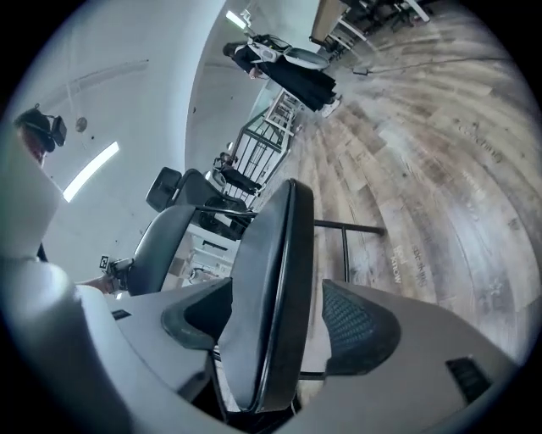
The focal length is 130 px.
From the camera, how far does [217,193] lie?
1100 mm

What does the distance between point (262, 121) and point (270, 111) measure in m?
0.97

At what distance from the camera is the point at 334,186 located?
0.74m

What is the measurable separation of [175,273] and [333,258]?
0.89 m

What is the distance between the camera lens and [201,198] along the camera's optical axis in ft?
3.29

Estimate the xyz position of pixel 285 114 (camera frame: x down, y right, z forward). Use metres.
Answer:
(-3.769, 0.441, 3.934)

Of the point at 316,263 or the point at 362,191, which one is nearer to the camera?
the point at 362,191

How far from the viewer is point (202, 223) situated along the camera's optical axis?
103.9cm

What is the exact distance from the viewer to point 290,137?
2.76 m

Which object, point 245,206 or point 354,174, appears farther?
point 245,206

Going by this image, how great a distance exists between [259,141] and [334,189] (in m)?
2.22

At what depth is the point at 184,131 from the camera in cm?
214.3

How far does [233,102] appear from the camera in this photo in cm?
447.8

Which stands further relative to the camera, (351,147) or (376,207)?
(351,147)

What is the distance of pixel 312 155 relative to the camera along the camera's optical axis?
1217 millimetres

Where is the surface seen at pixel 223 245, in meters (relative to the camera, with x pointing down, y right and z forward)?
(0.181, -0.314, 0.765)

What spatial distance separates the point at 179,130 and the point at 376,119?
3381 mm
